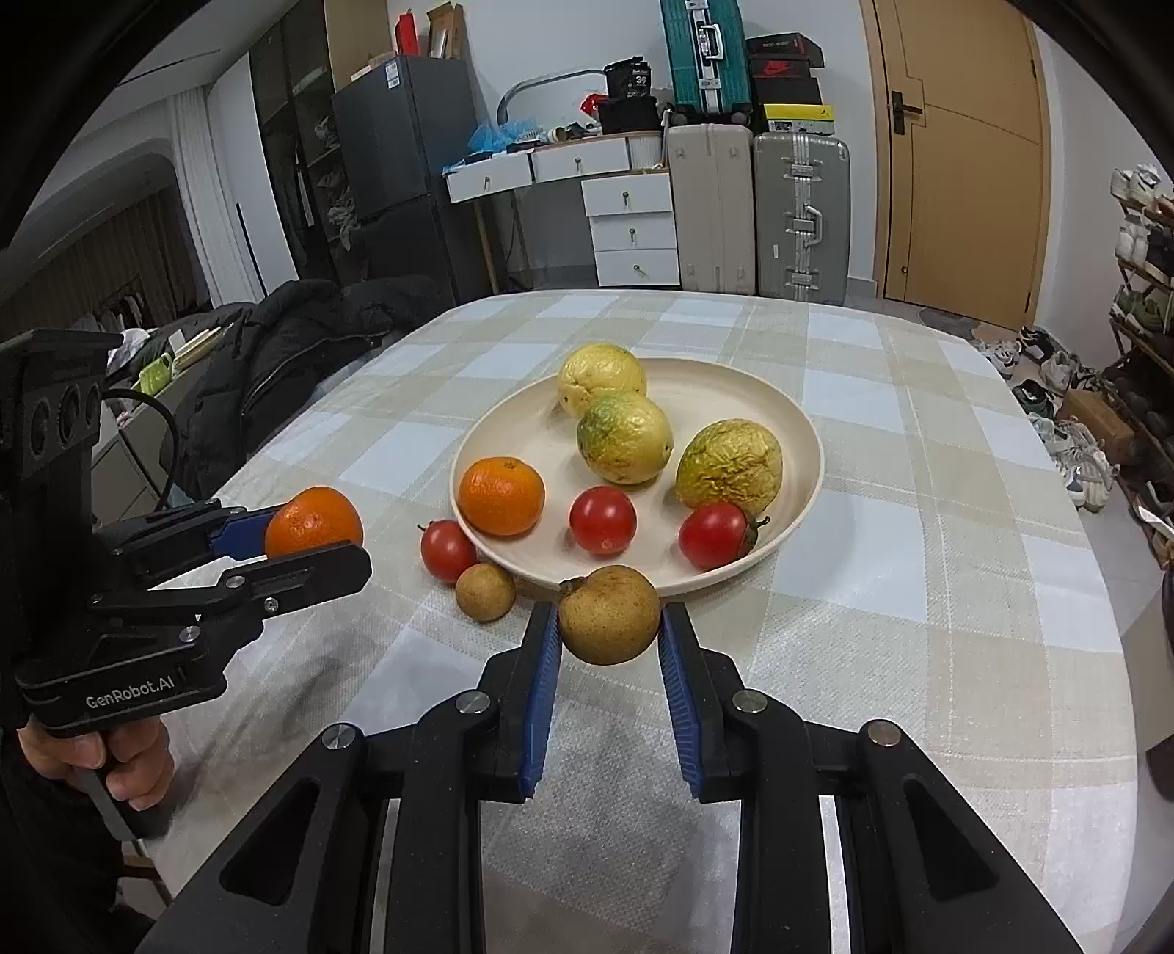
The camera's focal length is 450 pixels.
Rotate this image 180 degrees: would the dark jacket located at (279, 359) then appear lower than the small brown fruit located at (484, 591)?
yes
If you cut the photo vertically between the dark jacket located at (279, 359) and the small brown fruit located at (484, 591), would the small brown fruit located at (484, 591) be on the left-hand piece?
no
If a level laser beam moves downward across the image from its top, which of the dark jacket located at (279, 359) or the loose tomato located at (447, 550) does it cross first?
the dark jacket
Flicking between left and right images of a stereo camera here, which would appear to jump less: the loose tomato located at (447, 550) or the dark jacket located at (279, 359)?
the dark jacket
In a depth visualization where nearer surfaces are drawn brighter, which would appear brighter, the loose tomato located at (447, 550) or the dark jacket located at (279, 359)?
the loose tomato
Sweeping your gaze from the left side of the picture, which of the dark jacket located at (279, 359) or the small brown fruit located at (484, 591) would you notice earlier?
the dark jacket
